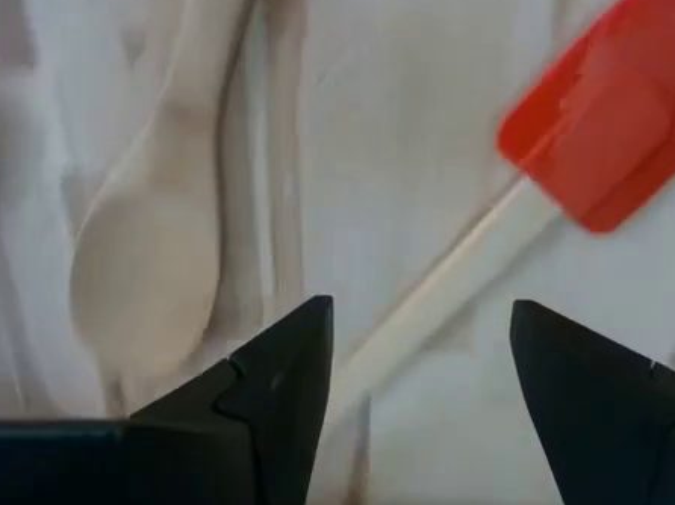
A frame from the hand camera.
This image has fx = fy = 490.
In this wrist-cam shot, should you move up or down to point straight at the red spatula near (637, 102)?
Up.
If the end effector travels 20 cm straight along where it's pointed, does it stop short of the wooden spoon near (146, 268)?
Nope.
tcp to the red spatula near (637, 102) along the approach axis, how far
Approx. 8.1 cm.
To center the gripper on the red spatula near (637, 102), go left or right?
Right.
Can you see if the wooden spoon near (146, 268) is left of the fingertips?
Yep.
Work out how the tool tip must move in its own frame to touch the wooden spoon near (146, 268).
Left: 11.1 cm, down: 2.9 cm and forward: 10.0 cm.
